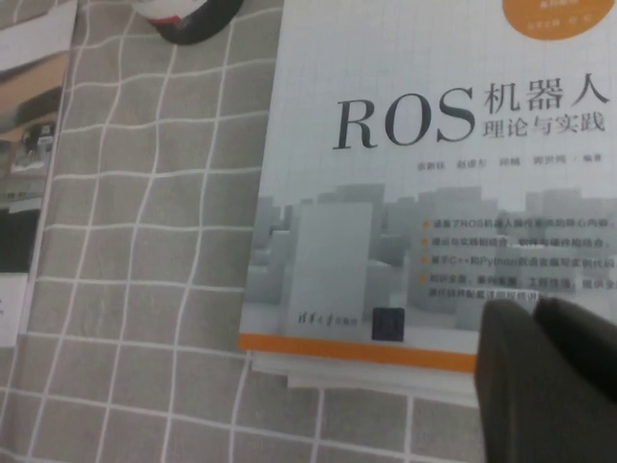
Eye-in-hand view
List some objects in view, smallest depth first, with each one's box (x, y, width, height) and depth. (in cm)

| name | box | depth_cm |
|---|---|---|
| magazine | [239, 0, 378, 371] | 28.1 |
| white ROS book | [0, 0, 77, 347] | 50.6 |

